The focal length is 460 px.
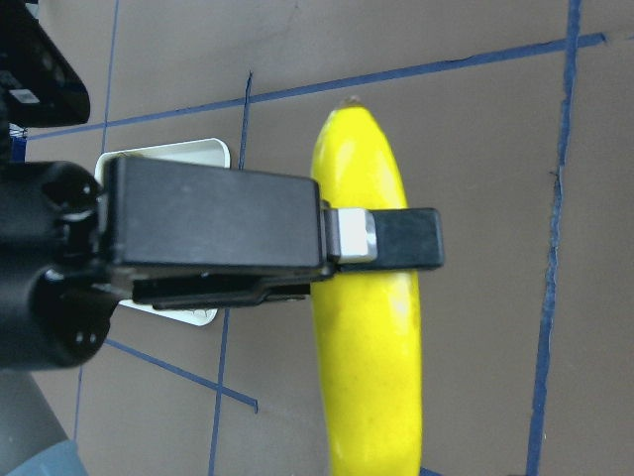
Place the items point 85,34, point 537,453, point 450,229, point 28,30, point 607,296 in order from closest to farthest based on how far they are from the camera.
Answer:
point 28,30 → point 607,296 → point 537,453 → point 450,229 → point 85,34

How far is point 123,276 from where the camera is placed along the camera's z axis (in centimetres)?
11.8

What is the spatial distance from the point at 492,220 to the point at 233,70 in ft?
1.416

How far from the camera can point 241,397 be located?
0.602 m

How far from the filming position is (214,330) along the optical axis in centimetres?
64.5

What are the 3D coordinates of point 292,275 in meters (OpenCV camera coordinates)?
(-0.007, 0.011, 0.131)

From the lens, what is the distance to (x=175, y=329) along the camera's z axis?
27.59 inches

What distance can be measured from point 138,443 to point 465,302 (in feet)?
1.970

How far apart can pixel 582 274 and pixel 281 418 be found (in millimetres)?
371

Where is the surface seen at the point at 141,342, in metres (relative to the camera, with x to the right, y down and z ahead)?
(-0.292, 0.175, 0.756)

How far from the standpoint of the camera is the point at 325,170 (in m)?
0.161

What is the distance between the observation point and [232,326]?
0.622 metres

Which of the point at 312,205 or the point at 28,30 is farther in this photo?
the point at 28,30

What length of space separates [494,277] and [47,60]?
36.8 cm

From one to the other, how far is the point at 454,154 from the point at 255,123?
0.953 feet

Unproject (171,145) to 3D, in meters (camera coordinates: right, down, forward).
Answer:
(-0.231, -0.144, 0.725)

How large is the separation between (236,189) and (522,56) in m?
0.382

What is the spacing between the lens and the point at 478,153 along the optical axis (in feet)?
1.399

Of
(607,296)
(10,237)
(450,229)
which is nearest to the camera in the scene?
(10,237)

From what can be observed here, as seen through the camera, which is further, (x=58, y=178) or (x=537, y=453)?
(x=537, y=453)

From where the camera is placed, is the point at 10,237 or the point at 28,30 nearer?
the point at 10,237

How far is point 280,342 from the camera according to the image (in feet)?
1.852

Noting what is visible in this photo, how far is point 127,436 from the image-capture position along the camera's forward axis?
76.3cm
